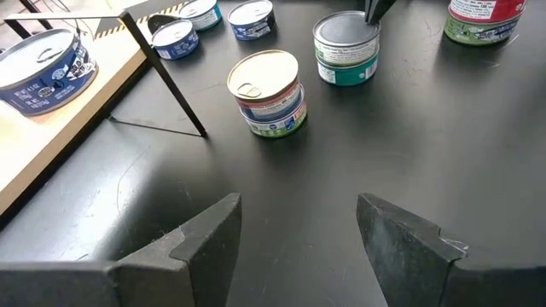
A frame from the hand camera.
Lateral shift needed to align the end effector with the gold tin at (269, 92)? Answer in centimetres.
From here, 1.8 cm to the left.
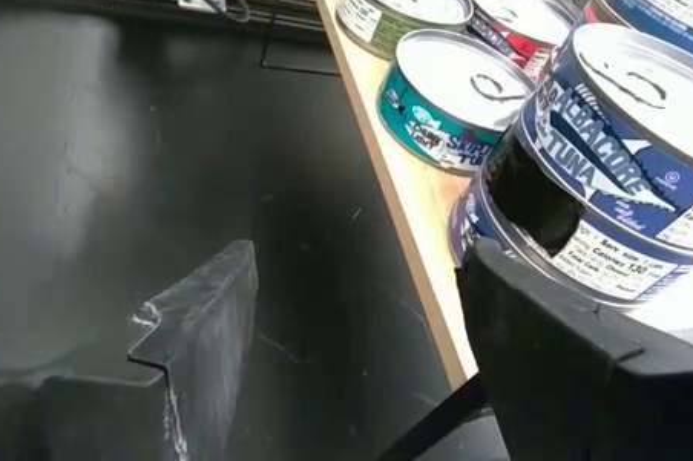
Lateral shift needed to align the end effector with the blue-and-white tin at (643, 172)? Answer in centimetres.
From here, 8.3 cm to the right.
